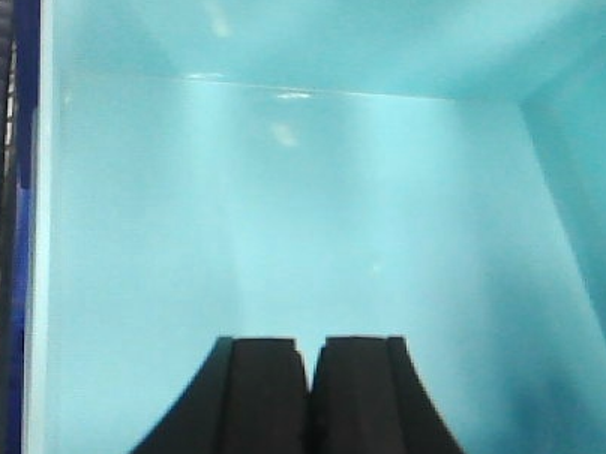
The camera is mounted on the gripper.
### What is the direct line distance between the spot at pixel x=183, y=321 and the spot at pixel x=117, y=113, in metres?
0.122 metres

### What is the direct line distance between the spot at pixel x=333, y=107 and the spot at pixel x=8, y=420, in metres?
0.227 metres

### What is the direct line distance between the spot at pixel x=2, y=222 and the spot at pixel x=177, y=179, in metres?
0.118 metres

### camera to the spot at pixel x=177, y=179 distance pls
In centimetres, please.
36.0 centimetres

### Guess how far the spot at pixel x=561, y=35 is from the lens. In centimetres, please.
41.8 centimetres

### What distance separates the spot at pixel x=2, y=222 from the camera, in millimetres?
411 millimetres

